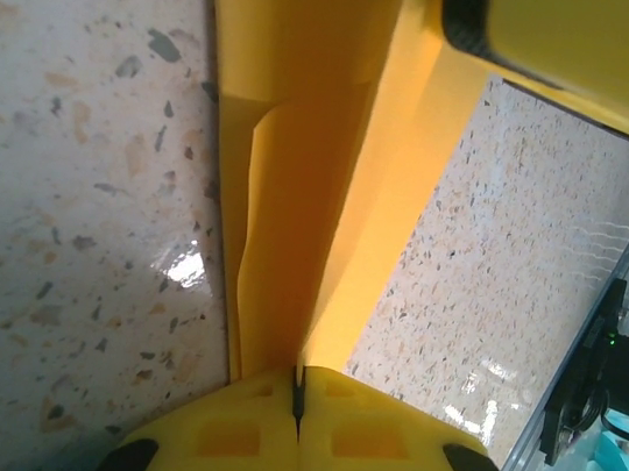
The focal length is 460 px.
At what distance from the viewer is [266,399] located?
7.5 centimetres

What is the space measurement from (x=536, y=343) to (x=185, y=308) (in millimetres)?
251

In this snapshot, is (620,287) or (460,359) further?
(620,287)

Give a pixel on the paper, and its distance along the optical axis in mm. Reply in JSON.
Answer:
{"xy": [294, 133], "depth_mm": 71}

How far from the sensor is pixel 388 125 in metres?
0.075

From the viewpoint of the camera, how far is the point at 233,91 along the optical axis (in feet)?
0.216

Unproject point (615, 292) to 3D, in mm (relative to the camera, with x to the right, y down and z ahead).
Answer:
(288, 54, 445)

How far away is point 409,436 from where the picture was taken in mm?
66

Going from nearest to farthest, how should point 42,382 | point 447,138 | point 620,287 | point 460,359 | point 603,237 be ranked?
1. point 42,382
2. point 447,138
3. point 460,359
4. point 603,237
5. point 620,287

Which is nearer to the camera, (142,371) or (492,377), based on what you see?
(142,371)

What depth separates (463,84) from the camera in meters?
0.119

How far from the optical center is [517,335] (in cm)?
23.0

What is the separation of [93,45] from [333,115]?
0.034m

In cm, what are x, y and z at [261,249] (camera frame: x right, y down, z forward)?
(-0.9, 0.2, 7.6)

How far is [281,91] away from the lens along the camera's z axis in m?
0.068

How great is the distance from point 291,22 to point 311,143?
1.8 cm

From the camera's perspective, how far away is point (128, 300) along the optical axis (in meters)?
0.064

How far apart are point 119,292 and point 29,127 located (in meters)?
0.025
